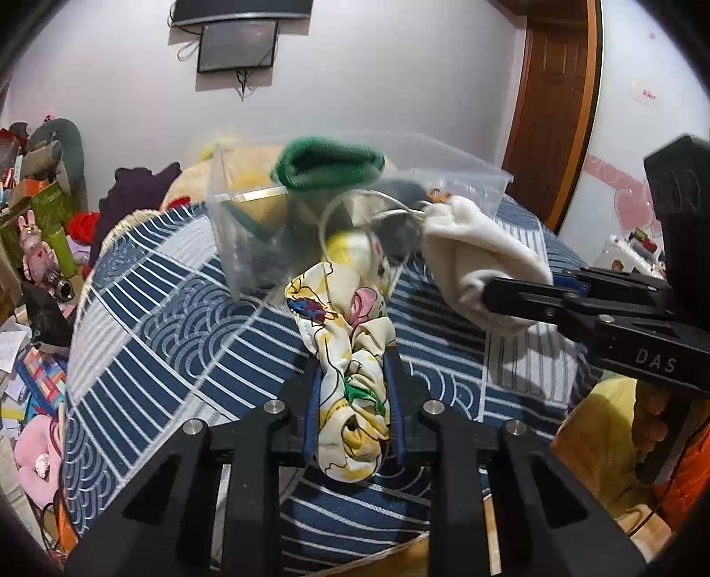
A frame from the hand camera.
The wooden door near (555, 111) is how far from the camera? 130.6 cm.
Point (285, 78) is how far from the camera? 111.8 cm.
The floral scrunchie near (346, 355) is how far from the camera? 10.5 cm.
Point (546, 239) is how far from the camera? 26.4 cm.
Point (465, 99) is how far from the camera? 154.7 cm.
